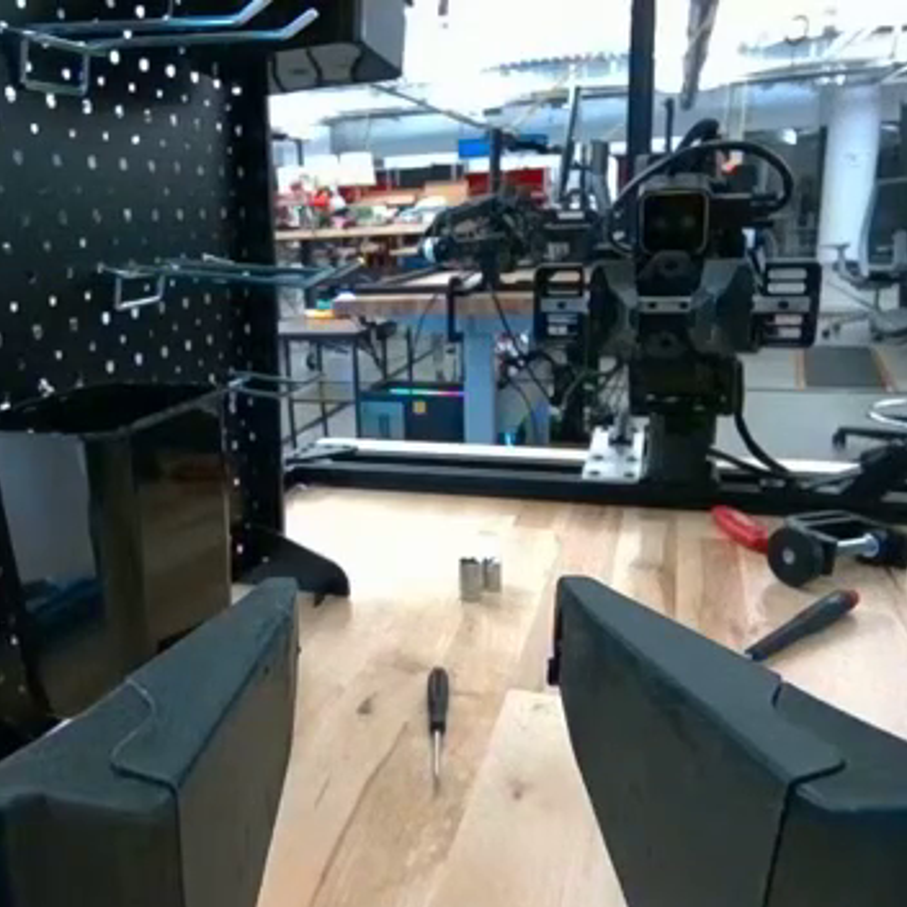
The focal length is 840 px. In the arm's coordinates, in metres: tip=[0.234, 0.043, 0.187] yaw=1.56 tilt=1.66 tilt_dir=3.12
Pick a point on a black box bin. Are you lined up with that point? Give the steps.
Black box bin: at (112, 526)
Where the gripper would land, going straight down: below the image
Gap right in the image ≈ -0.107 m
Gap up in the image ≈ 0.200 m
Image right, in the arm's axes = (cos(yaw), sin(yaw)) = (cos(1.56), sin(1.56)) = (0.011, 1.000)
Image up, in the arm's axes = (-sin(yaw), cos(yaw)) = (-1.000, 0.011)
Move = gap right × image right + gap up × image up = -0.107 × (0.011, 1.000) + 0.200 × (-1.000, 0.011) = (-0.201, -0.105) m
Target = tip + move = (0.234, 0.043) + (-0.201, -0.105) = (0.033, -0.062) m
Length of the move = √((-0.201)² + (-0.105)²) = 0.227 m
Lined up (within 0.02 m)? 0.227 ≥ 0.02, so no
